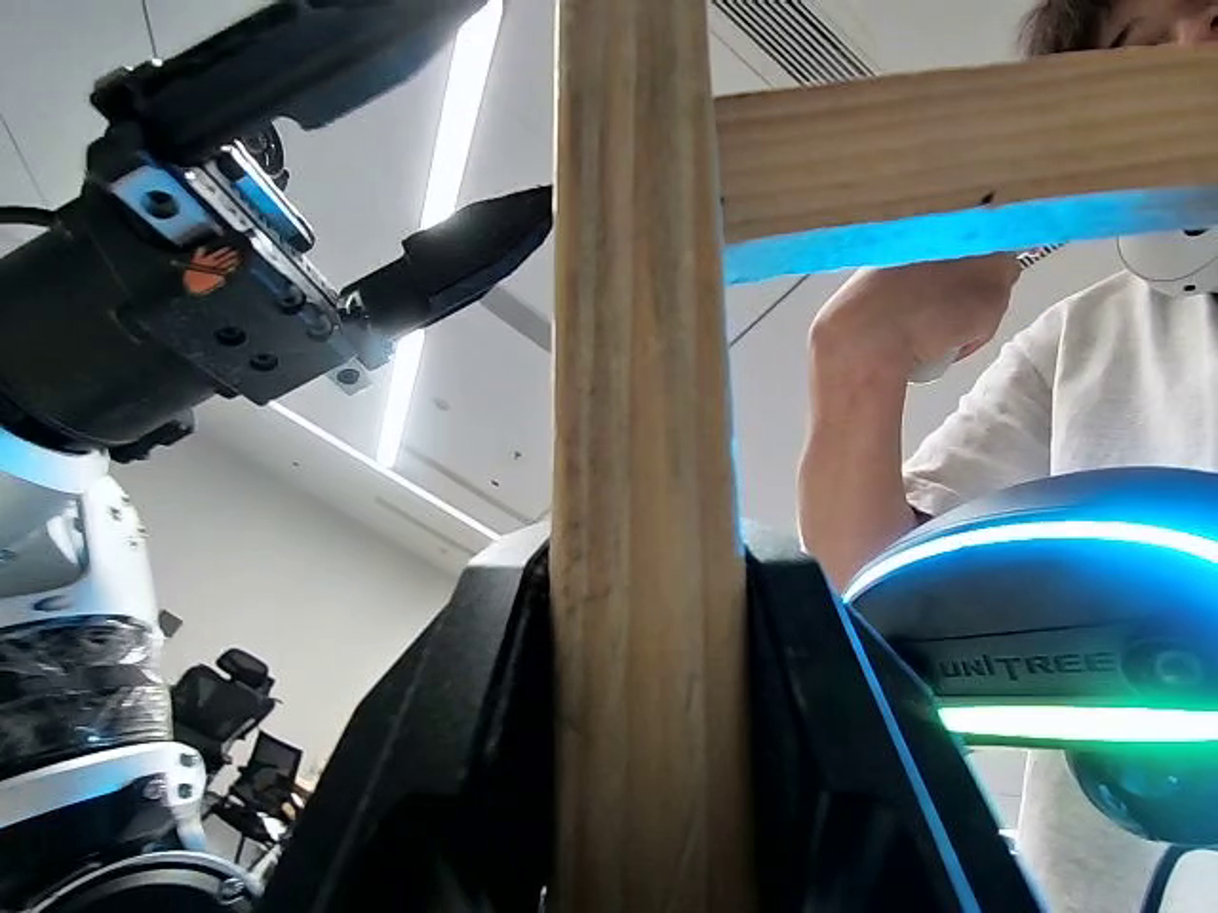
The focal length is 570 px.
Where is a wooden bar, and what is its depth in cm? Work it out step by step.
Position in the image: (644, 546)
Edge pixels: (556, 457), (729, 456)
Size in pixels = sqrt((729 - 556)**2 + (457 - 456)**2) = 173 px
Actual size ~ 2.2 cm
Distance from the camera = focal length * actual size / size in pixels = 570 * 2.2 / 173 = 7.2 cm
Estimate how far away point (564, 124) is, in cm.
8.3
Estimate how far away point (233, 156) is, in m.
0.126
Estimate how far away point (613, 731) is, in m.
0.065
